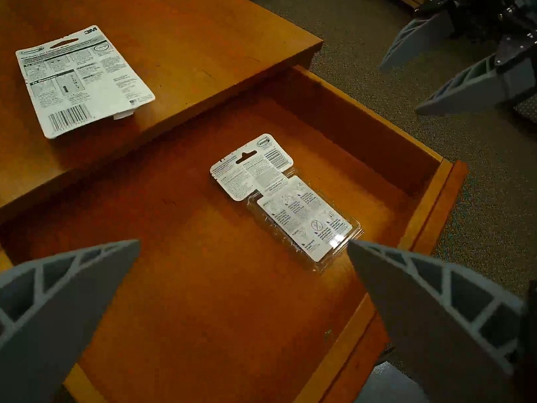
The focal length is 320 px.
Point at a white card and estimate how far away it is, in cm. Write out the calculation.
Pixel: (298, 210)
Edge pixels: (277, 189), (336, 247)
Span in pixels = √((336 − 277)² + (247 − 189)²) = 83 px
Real span ≈ 9.2 cm
Distance from the camera = focal length × real span ÷ span in pixels = 320 × 9.2 ÷ 83 = 35.5 cm
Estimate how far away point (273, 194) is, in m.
0.37
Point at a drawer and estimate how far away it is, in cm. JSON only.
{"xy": [219, 328], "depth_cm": 29.2}
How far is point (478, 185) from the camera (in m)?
1.26
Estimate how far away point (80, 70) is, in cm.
30.9
